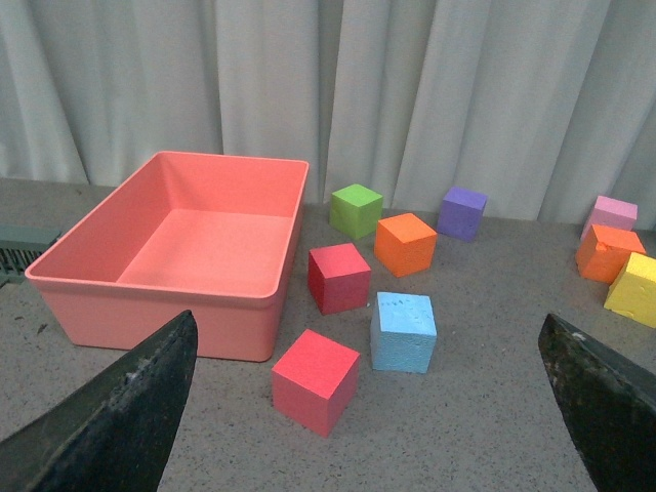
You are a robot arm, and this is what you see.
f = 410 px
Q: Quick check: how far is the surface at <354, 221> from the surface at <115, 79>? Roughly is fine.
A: 18 in
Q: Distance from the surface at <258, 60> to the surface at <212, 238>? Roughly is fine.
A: 11 in
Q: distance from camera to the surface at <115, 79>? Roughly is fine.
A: 26 in
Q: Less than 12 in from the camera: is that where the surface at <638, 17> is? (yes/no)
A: no
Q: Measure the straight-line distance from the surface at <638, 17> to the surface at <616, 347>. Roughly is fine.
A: 18 in
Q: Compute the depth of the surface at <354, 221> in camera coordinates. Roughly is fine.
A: 25 in
